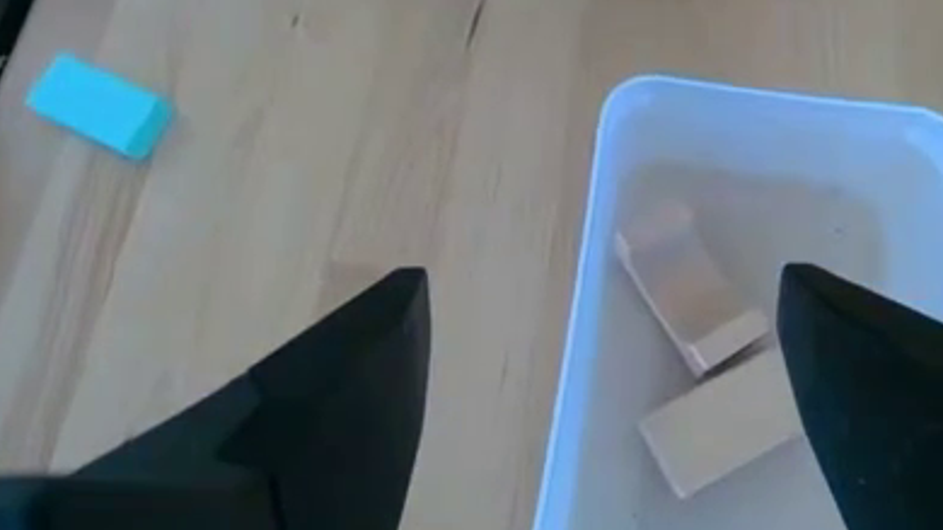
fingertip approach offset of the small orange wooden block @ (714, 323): 16.4 centimetres
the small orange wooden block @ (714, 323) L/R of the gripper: right
